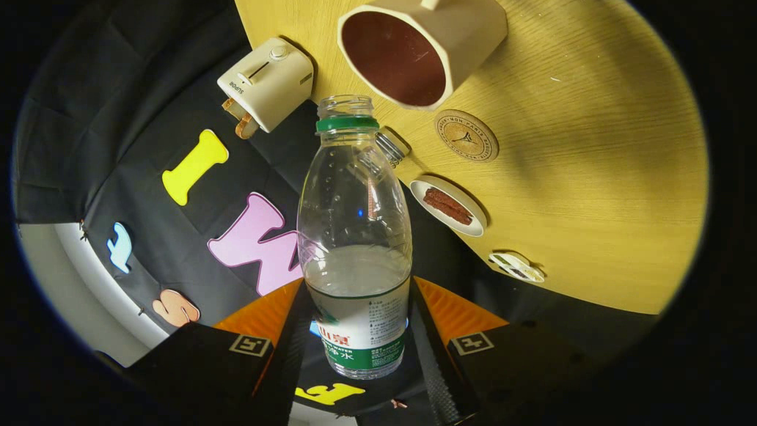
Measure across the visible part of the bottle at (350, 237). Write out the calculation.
Actual size ≈ 5.4 cm
Edge pixels: (298, 237), (411, 237)
Size in the image = 411 − 298 = 113 px
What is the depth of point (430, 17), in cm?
8.5
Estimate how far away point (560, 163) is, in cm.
19.2
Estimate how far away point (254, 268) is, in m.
0.633
